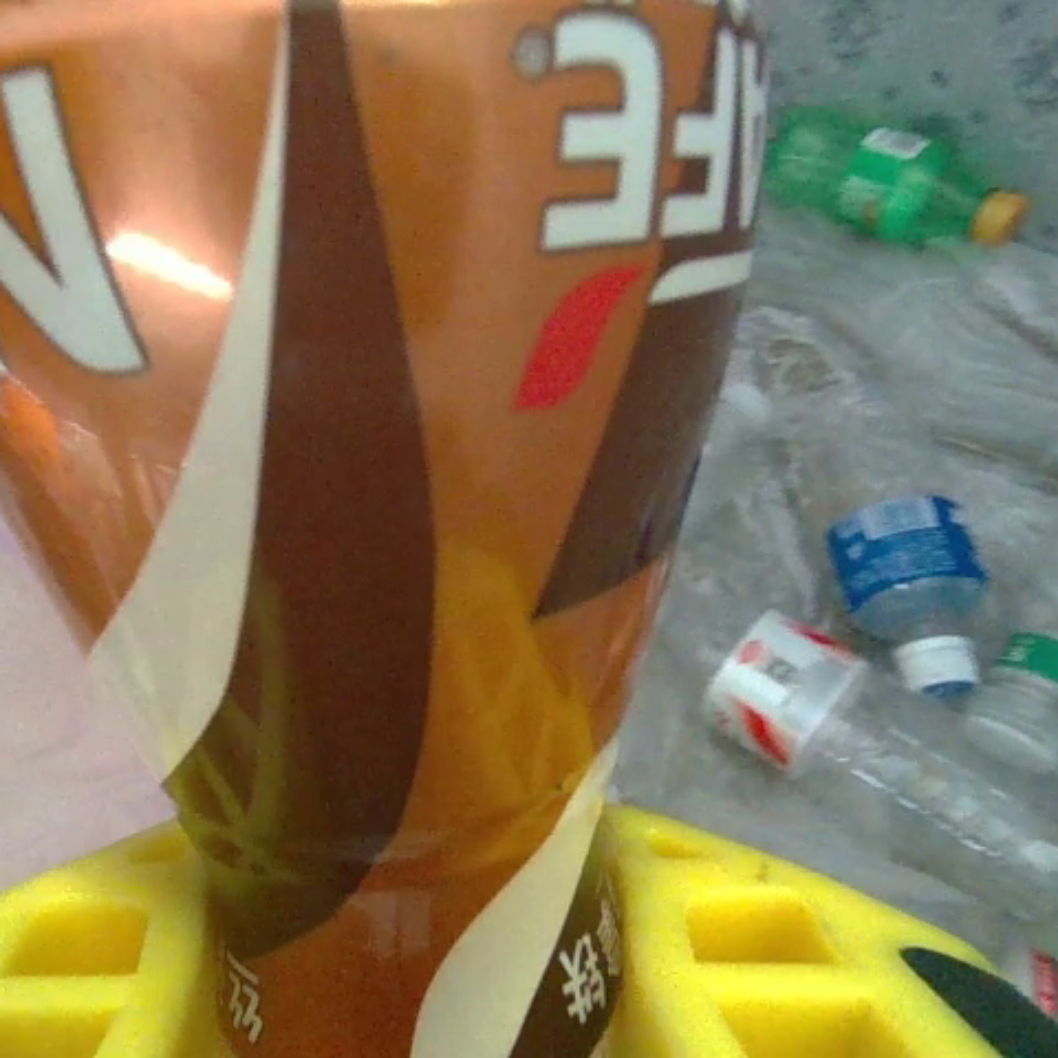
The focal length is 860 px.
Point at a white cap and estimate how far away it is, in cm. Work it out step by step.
Location: (942, 662)
Opposite edges: (932, 637), (940, 696)
Apparent span = √((940 - 932)² + (696 - 637)²) = 60 px
Physical span ≈ 2.7 cm
Depth = focal length · physical span / apparent span = 860 · 2.7 / 60 = 38.7 cm
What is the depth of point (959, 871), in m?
0.37
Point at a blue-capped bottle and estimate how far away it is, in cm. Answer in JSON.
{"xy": [882, 512], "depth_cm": 41.3}
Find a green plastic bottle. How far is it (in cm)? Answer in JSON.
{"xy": [898, 186], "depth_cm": 51.0}
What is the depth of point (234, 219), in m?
0.04
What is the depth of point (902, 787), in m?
0.37
